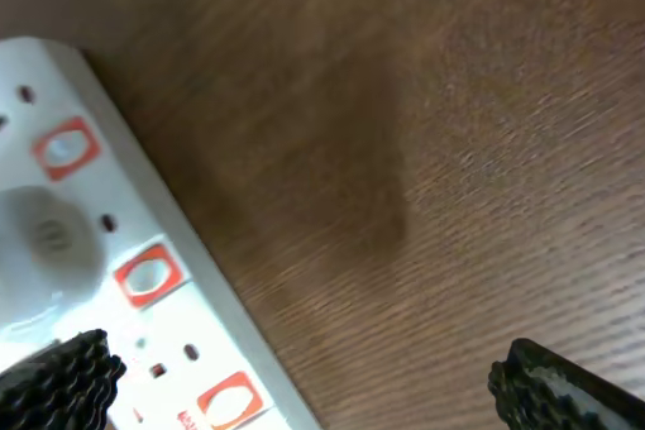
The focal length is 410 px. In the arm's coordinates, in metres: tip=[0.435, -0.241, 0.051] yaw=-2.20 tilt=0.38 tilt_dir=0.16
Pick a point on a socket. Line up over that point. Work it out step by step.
Socket: pixel (182, 326)
Going straight down, the gripper lands at: (354, 276)
Error right in the picture ≈ -0.057 m
Error up in the picture ≈ -0.017 m
Picture right, in the arm's axes = (cos(yaw), sin(yaw)) = (cos(-2.20), sin(-2.20)) = (-0.589, -0.808)
Picture up, in the arm's axes = (-sin(yaw), cos(yaw)) = (0.808, -0.589)
Move = error right × picture right + error up × picture up = -0.057 × (-0.589, -0.808) + (-0.017) × (0.808, -0.589) = (0.020, 0.056) m
Goal = tip + move = (0.435, -0.241) + (0.020, 0.056) = (0.455, -0.185) m
Distance to move = √(0.020² + 0.056²) = 0.059 m
Lined up to begin with (within 0.02 m)? 0.059 ≥ 0.02, so no
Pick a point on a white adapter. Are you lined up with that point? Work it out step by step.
White adapter: pixel (5, 276)
Going straight down, the gripper lands at: (354, 276)
Error right in the picture ≈ -0.092 m
Error up in the picture ≈ 0.010 m
Picture right, in the arm's axes = (cos(yaw), sin(yaw)) = (cos(-2.20), sin(-2.20)) = (-0.589, -0.808)
Picture up, in the arm's axes = (-sin(yaw), cos(yaw)) = (0.808, -0.589)
Move = error right × picture right + error up × picture up = -0.092 × (-0.589, -0.808) + 0.010 × (0.808, -0.589) = (0.062, 0.068) m
Goal = tip + move = (0.435, -0.241) + (0.062, 0.068) = (0.497, -0.173) m
Distance to move = √(0.062² + 0.068²) = 0.092 m
Lined up (within 0.02 m)? 0.092 ≥ 0.02, so no
